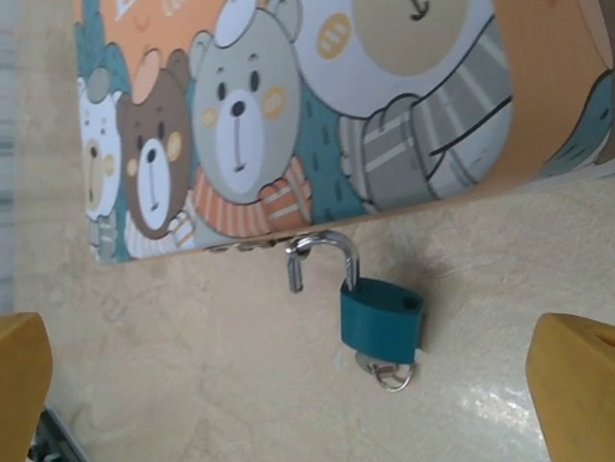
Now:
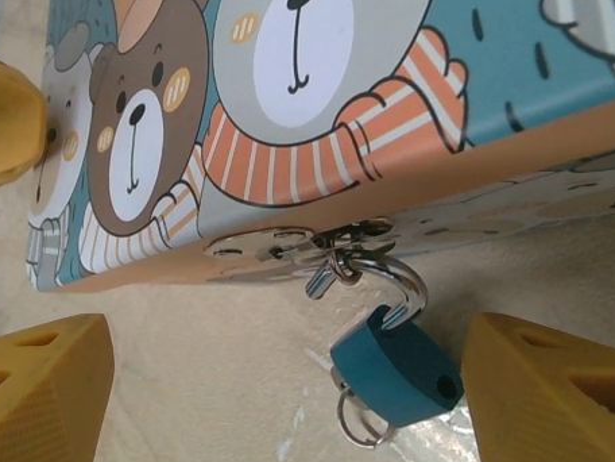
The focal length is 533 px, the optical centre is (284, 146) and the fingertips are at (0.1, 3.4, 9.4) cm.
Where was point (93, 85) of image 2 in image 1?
[118, 123]
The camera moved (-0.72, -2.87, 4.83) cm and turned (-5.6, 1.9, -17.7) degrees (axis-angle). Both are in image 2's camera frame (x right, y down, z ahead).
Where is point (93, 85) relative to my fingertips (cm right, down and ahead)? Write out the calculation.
Same point in image 1: (118, 123)
Lens distortion: small
Without the rotation = (118, 123) rotated by (5.6, -1.9, 17.7) degrees = (120, 17)
Shift in y = 17 - 85 = -68 px
Pixels from centre = 17 - 146 = -129 px
Depth = (focal length * move down - pixels from centre * move ahead) / shift = (533 * (-2.87) - (-129) * 4.83) / (-68) = (-1529.71 - (-623.07)) / (-68) = -906.64 / (-68) = 13.3 cm
Right of the camera = (x - centre x) * depth / focal length = (93 - 284) * 13.3 / 533 = -4.8 cm
Down from the camera = (y - centre y) * depth / focal length = (85 - 146) * 13.3 / 533 = -1.5 cm
Offset = (right, down, depth) - fingertips = (-4.8, -1.5, 13.3) - (0.1, 3.4, 9.4) = (-4.9, -4.9, 3.9) cm
Between the fingers? no
